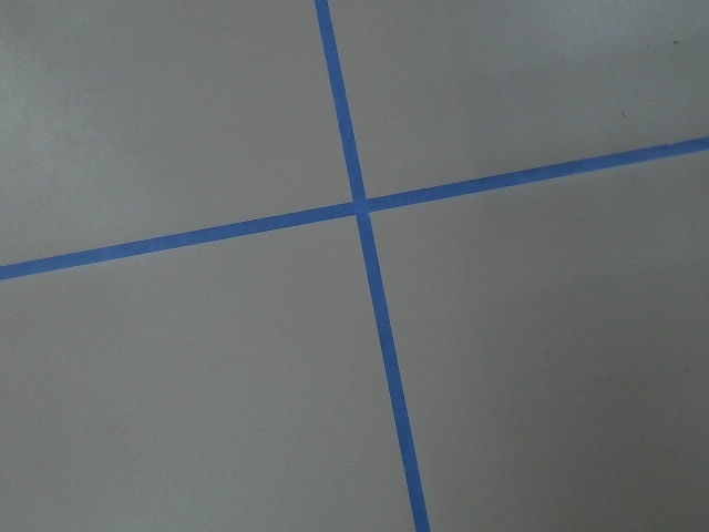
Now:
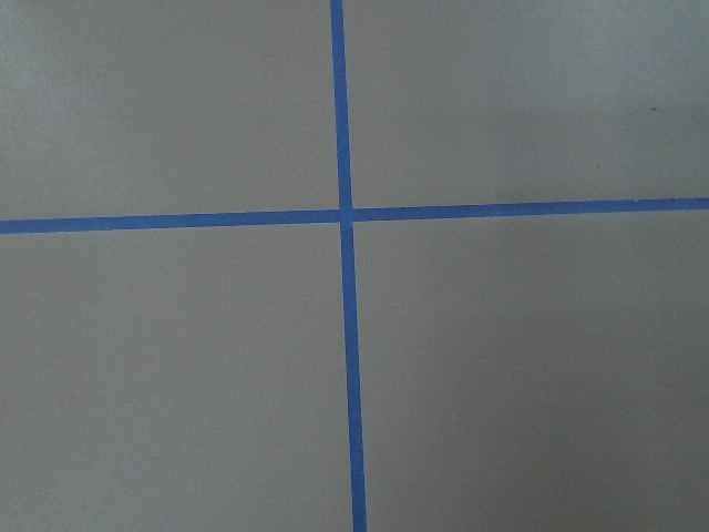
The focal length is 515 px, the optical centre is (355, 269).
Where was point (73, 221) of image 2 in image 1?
[83, 254]
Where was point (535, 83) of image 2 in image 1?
[542, 35]
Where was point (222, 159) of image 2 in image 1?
[224, 167]
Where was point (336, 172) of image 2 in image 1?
[344, 163]
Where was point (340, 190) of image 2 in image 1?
[351, 181]
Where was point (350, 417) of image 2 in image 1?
[396, 417]
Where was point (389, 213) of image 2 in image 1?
[406, 197]
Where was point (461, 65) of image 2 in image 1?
[460, 29]
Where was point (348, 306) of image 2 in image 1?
[377, 301]
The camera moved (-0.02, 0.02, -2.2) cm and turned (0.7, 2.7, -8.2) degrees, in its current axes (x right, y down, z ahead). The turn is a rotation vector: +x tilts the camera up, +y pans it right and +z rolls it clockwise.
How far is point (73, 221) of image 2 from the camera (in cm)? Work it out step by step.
Same point in image 1: (83, 254)
Lens distortion: small
With the camera's turn undone = (83, 254) rotated by (-0.7, -2.7, 8.2) degrees = (56, 219)
Disparity in x = 56 − 73 = -17 px
Pixels from centre = 56 − 355 = -299 px
Depth = (focal length × move right − pixels from centre × move ahead) / disparity = (515 × (-0.02) − (-299) × (-2.2)) / (-17) = (-10.3 − 657.8) / (-17) = -668.1 / (-17) = 39.3 cm
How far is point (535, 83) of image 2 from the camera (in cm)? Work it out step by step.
Same point in image 1: (542, 35)
Lens distortion: small
With the camera's turn undone = (542, 35) rotated by (-0.7, -2.7, 8.2) degrees = (544, 73)
Disparity in y = 73 − 83 = -10 px
Pixels from centre = 73 − 269 = -196 px
Depth = (focal length × move down − pixels from centre × move ahead) / disparity = (515 × 0.02 − (-196) × (-2.2)) / (-10) = (10.3 − 431.2) / (-10) = -420.9 / (-10) = 42.1 cm
